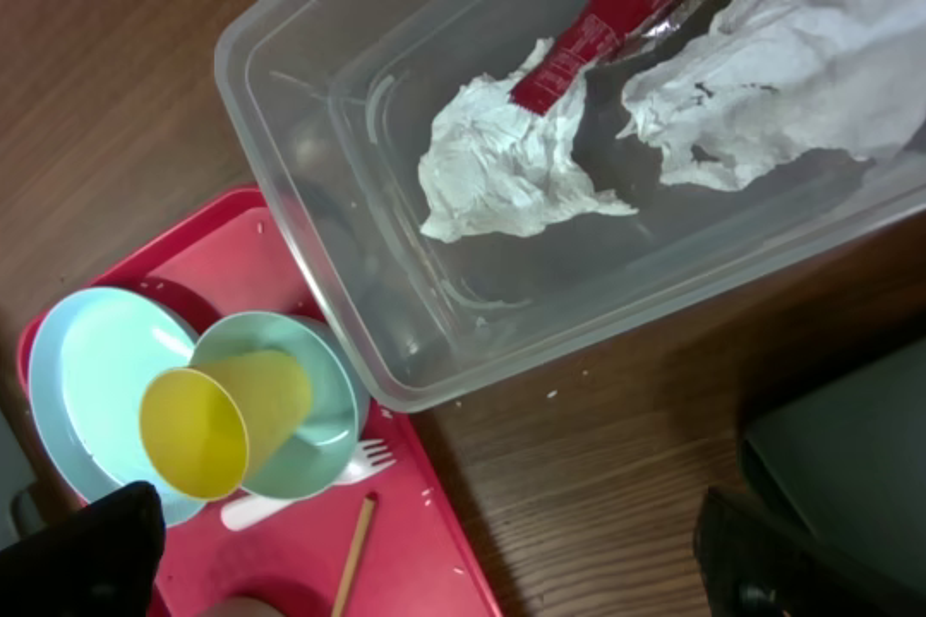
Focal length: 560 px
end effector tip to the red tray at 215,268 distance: 32cm
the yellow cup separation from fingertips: 28cm
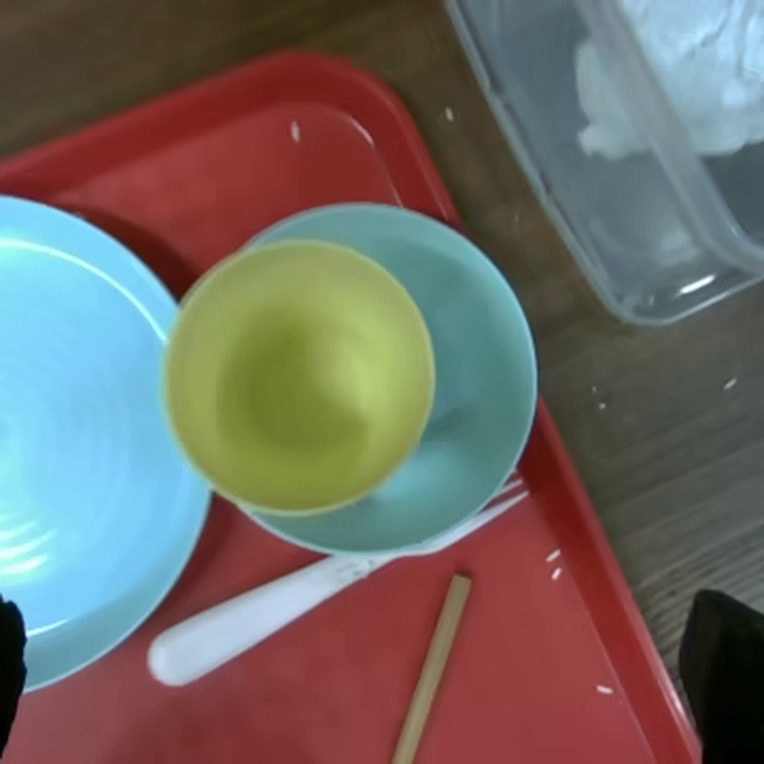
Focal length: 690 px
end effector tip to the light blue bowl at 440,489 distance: 16cm
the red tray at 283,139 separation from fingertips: 23cm
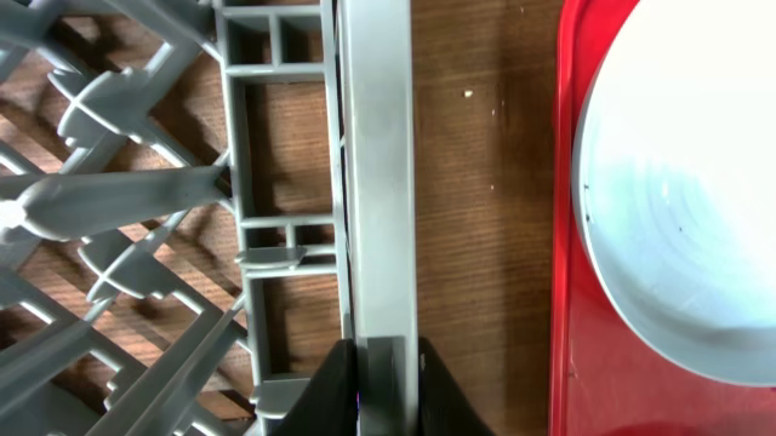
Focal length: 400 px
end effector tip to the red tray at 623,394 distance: 15cm
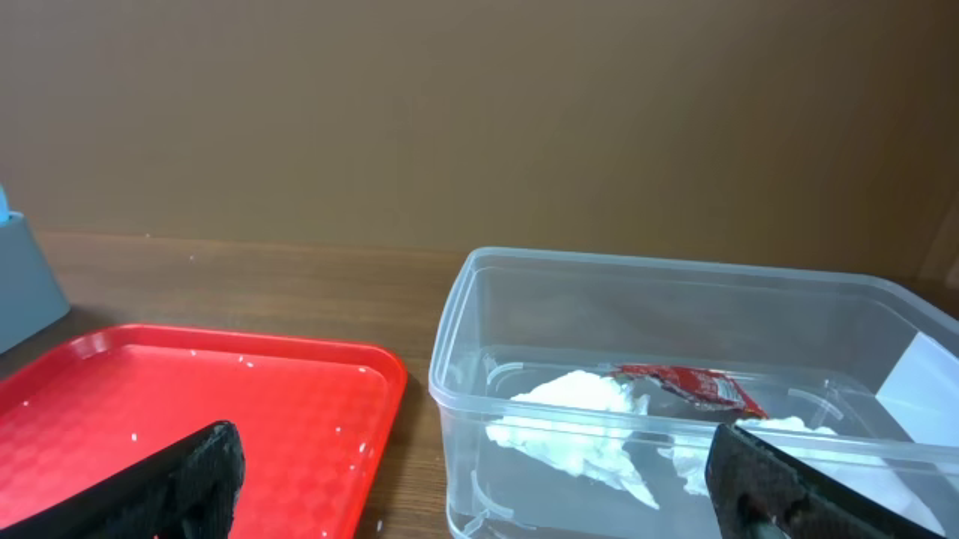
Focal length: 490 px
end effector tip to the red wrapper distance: 30cm
